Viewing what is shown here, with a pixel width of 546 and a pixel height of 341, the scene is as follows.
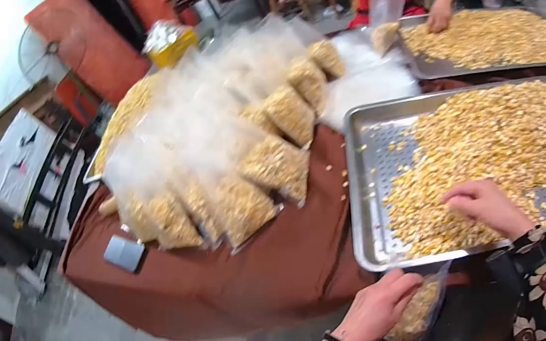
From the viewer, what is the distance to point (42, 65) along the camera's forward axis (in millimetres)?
2271

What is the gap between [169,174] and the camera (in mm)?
677

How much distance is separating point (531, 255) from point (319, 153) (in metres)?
0.506

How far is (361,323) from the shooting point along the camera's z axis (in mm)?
342

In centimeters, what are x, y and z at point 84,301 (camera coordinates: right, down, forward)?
(-144.3, 96.3, 182.5)

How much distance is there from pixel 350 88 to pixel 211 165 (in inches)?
17.54

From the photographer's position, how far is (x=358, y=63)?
2.924 ft

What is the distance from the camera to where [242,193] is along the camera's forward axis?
0.617 m

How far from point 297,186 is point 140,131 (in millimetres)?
429

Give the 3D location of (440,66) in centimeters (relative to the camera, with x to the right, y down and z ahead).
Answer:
(45.7, -29.2, 72.4)

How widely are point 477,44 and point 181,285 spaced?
1.042 metres

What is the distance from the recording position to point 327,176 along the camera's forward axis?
656mm

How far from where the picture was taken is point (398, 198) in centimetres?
54.0

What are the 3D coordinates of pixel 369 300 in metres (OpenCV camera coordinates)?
(0.119, 0.169, 0.354)

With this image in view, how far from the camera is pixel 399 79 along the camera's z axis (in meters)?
0.765

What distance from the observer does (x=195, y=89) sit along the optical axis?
0.779m
